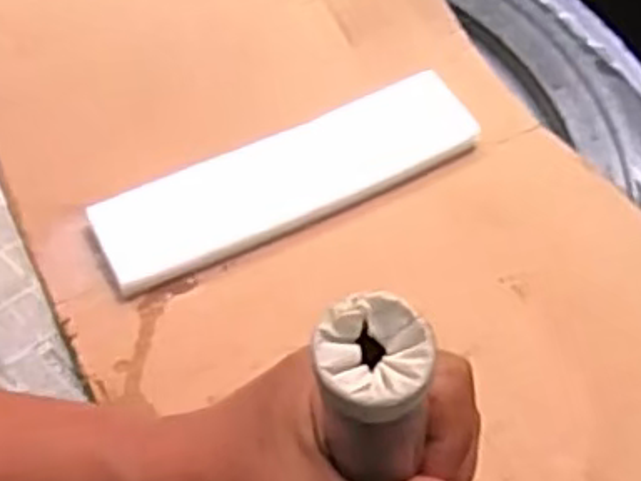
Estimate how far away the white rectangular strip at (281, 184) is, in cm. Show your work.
Edges: (102, 256), (467, 107)
True size ≈ 28.5 cm
Size in pixels = √((467 − 102)² + (256 − 107)²) = 394 px
Focal length ≈ 940 px
Distance = focal length × true size ÷ size in pixels = 940 × 28.5 ÷ 394 = 68.0 cm
